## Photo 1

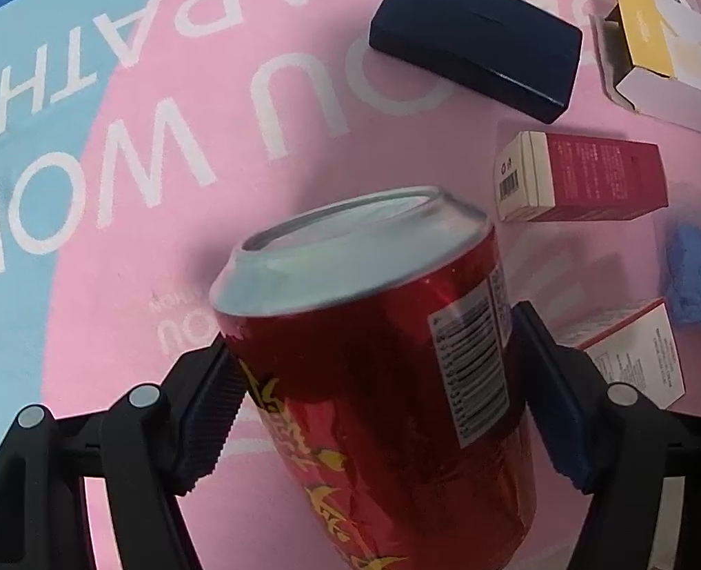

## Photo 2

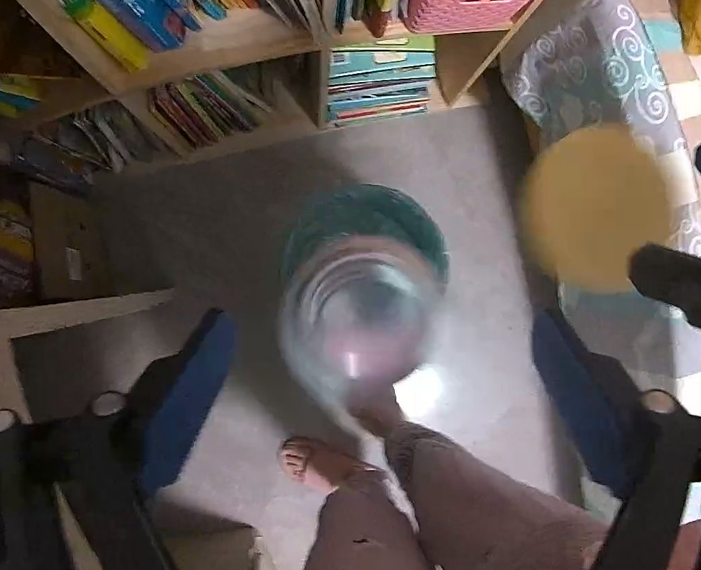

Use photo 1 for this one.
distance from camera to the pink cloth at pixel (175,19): 6.4 inches.
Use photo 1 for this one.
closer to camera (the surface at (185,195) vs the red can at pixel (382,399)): The red can at pixel (382,399).
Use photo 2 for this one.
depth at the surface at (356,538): 14.5 inches.
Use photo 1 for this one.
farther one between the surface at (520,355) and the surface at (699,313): The surface at (699,313).
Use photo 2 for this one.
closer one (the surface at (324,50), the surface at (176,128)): The surface at (324,50).
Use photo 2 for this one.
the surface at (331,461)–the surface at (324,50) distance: 29.6 inches.
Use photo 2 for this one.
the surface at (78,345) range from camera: 31.8 inches.
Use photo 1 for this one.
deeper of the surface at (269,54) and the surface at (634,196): The surface at (269,54).
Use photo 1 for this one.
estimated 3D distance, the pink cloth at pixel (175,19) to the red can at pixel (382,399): 7.5 inches.
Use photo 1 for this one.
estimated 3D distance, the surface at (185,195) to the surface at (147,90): 2.2 inches.
